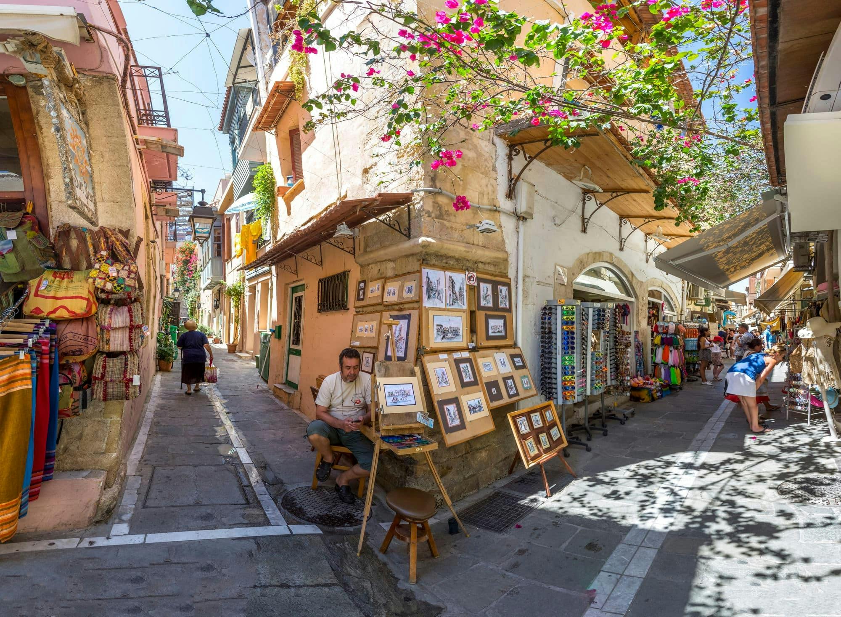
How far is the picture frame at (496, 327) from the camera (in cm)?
583.2
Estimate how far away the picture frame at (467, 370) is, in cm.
514.5
